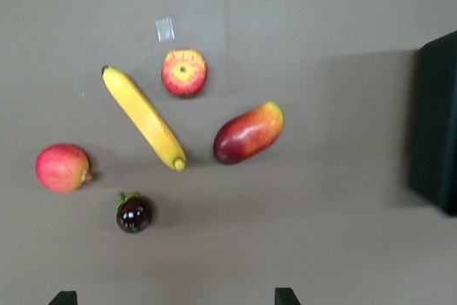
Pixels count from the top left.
Can you tell me if the apple at (184, 66) is right or left of the red round fruit at (61, 164) in this shot?
(A) left
(B) right
-> B
Would you say the apple at (184, 66) is narrower than 100 millimeters?
(A) No
(B) Yes
-> B
Which way does the red round fruit at (61, 164) have to go in the picture to reach the banana at (132, 101)? Up or down?
(A) down
(B) up
-> B
Given that the red round fruit at (61, 164) won't move, must the dark fruit at (134, 209) go left or right to reach it?
(A) left
(B) right
-> A
To reach the banana at (132, 101), does the red round fruit at (61, 164) need to go left or right, judging by the image?
(A) right
(B) left
-> A
